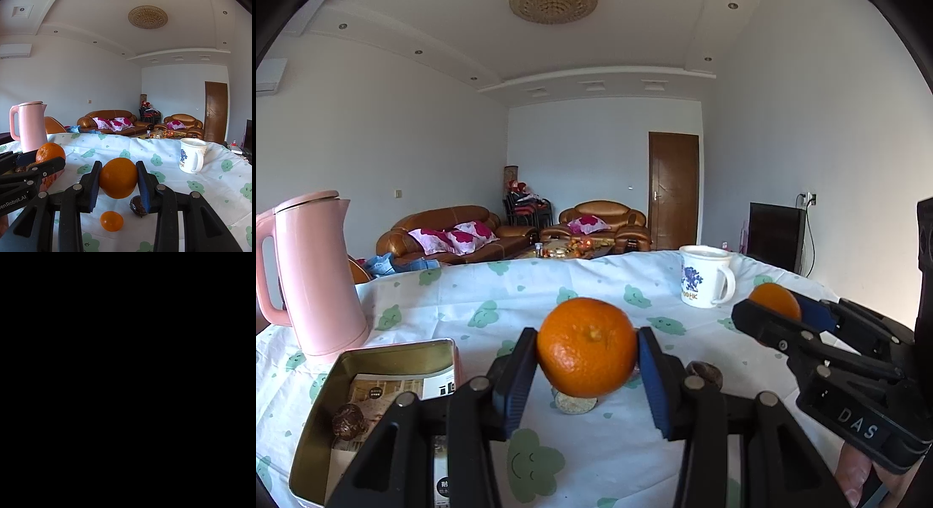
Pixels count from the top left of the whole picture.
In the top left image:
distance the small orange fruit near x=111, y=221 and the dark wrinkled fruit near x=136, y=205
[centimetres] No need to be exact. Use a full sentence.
A straight line from the small orange fruit near x=111, y=221 to the dark wrinkled fruit near x=136, y=205 would be 6 cm long.
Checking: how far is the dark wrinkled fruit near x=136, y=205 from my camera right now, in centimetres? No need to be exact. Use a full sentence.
The dark wrinkled fruit near x=136, y=205 appears at a camera distance of 17 cm.
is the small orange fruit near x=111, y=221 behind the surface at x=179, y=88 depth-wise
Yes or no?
No
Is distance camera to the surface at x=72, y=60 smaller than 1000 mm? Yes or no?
No
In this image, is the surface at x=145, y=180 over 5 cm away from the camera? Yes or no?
Yes
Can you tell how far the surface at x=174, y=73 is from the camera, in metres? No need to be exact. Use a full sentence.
The camera is separated from the surface at x=174, y=73 by 3.95 m.
